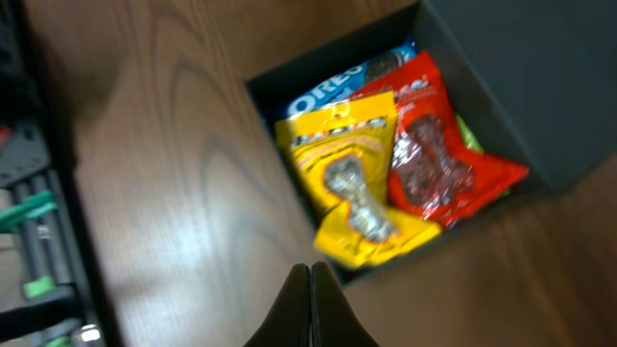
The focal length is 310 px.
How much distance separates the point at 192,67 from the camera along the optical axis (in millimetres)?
377

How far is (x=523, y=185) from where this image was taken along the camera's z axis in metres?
0.26

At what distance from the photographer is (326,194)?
27.1 centimetres

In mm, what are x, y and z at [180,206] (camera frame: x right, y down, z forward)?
(-137, 38, 343)

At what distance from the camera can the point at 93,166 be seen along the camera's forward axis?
1.189ft

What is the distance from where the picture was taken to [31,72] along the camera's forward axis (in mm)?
375

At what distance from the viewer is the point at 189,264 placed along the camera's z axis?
32.9 cm

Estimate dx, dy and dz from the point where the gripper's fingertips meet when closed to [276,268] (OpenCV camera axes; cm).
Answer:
(-3.0, 6.4, 22.6)

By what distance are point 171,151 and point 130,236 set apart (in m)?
0.10

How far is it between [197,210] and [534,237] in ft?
1.14

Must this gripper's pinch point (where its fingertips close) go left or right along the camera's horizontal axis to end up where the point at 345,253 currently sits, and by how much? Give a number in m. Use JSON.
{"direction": "right", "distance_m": 0.031}

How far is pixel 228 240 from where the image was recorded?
1.086ft

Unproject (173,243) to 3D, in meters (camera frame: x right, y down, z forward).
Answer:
(-0.143, 0.077, 0.336)

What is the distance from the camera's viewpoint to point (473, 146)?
29.9cm

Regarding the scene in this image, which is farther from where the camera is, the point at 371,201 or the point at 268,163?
the point at 268,163

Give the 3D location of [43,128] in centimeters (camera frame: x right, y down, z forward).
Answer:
(-29.7, -4.9, 35.2)

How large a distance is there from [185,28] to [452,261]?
0.41 meters

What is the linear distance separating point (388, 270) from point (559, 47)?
296 mm

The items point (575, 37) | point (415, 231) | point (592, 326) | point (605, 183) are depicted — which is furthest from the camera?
point (575, 37)

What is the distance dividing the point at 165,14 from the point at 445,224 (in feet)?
1.34

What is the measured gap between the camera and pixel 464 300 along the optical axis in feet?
0.98

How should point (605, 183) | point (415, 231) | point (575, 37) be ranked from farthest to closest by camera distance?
1. point (575, 37)
2. point (605, 183)
3. point (415, 231)

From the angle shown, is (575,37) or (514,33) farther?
(575,37)

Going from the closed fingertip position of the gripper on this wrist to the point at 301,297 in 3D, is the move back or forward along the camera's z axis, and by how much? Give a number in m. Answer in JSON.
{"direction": "back", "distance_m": 0.022}

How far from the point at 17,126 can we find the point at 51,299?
0.640 feet

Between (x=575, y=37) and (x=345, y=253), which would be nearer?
(x=345, y=253)

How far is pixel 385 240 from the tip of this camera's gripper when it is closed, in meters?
0.16
